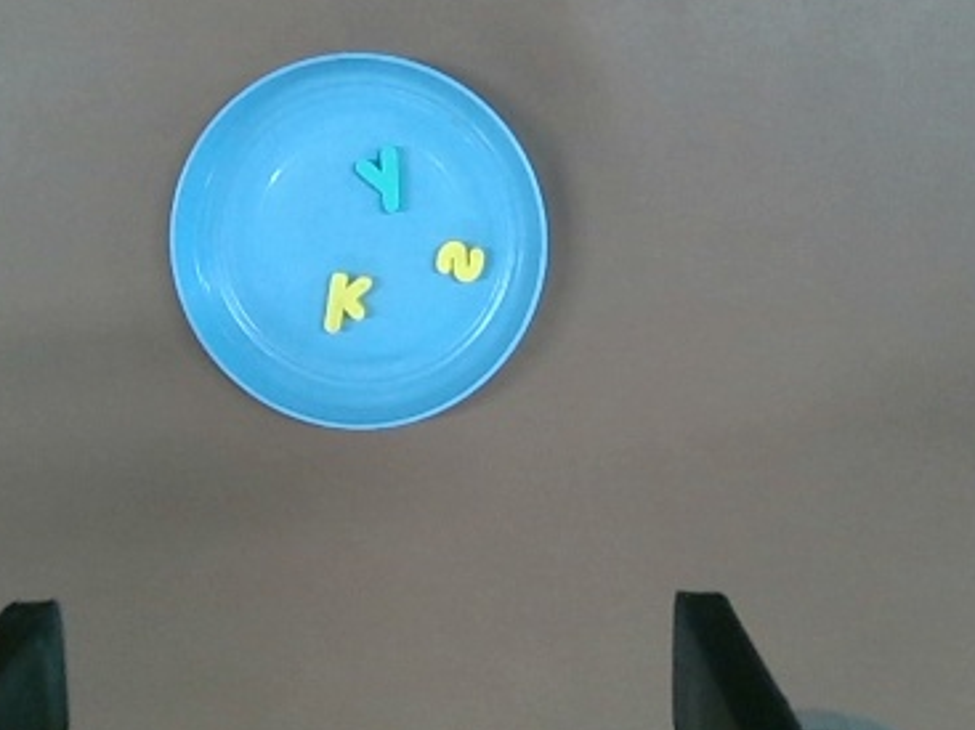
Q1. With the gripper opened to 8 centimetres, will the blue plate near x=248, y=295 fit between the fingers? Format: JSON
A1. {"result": false}

